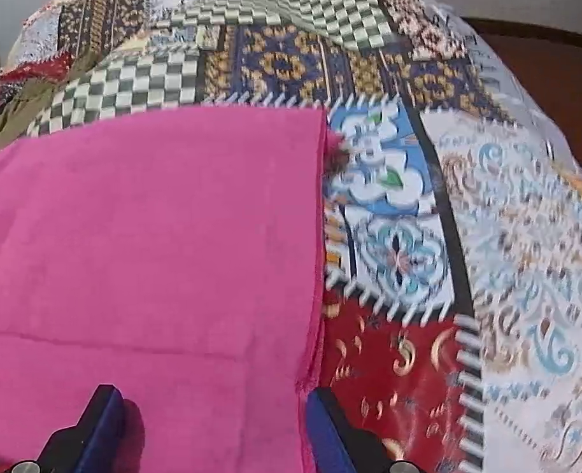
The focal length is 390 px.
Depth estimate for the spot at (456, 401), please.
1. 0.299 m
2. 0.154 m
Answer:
2.
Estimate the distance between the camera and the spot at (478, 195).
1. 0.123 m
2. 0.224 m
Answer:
2.
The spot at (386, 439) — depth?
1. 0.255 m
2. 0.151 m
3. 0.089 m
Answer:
2.
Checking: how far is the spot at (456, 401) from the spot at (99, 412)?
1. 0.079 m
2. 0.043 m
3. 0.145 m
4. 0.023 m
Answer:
3.
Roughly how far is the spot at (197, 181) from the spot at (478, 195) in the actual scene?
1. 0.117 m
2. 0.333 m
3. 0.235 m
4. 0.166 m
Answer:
4.
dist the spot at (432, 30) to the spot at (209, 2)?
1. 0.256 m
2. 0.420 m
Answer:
1.
